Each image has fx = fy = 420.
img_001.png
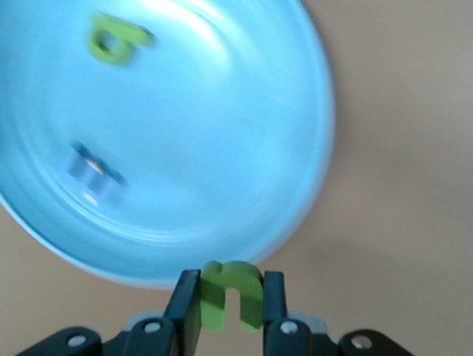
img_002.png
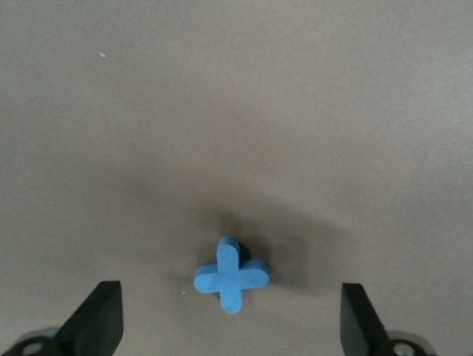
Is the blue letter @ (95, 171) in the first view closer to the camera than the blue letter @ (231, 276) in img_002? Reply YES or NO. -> NO
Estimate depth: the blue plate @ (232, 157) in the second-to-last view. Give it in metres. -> roughly 0.239 m
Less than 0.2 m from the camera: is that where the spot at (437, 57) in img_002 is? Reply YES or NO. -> YES
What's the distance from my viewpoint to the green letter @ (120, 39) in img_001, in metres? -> roughly 0.222 m
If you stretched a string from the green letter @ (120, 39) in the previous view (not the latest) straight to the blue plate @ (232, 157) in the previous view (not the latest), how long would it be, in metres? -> roughly 0.088 m
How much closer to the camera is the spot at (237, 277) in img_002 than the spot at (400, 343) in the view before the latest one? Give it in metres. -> 0.106 m
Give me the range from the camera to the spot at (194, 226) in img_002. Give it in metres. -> roughly 0.171 m
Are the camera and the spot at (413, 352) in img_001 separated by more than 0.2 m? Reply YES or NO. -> YES
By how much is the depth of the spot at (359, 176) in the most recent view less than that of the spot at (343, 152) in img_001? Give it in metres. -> 0.076 m
